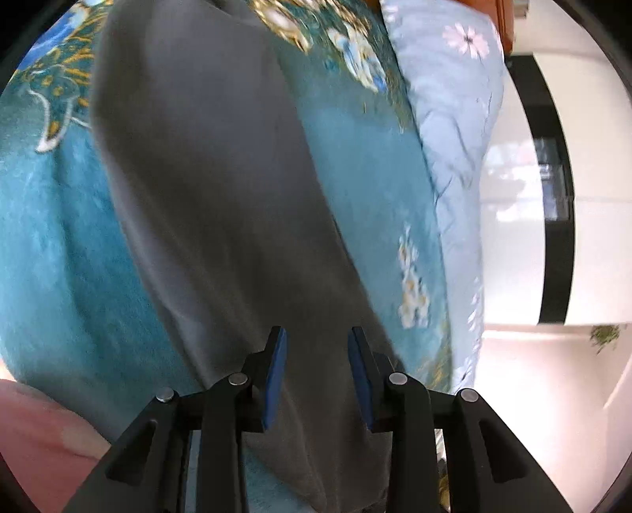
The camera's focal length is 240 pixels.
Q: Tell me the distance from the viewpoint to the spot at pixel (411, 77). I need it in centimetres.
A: Approximately 42.9 cm
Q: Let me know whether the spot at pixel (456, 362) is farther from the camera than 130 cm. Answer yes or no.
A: No
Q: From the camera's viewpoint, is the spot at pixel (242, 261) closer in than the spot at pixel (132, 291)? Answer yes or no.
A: No
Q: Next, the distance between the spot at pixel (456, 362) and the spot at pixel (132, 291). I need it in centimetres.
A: Approximately 93.0 cm
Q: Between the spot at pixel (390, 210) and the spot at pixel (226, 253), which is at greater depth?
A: The spot at pixel (390, 210)
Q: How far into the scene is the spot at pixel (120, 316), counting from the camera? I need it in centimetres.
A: Approximately 10.7 cm
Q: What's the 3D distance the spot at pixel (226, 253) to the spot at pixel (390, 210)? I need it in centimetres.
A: Approximately 27.1 cm
